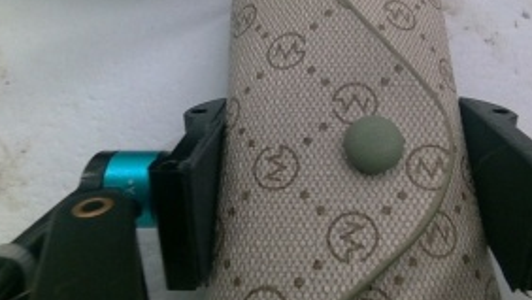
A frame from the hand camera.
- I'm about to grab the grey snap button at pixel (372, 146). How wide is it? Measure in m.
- ~0.011 m
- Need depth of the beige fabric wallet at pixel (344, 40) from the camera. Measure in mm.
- ~88 mm
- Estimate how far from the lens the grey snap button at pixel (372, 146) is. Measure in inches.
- ~2.9 in
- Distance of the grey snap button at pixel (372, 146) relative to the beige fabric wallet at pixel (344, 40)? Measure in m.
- ~0.026 m
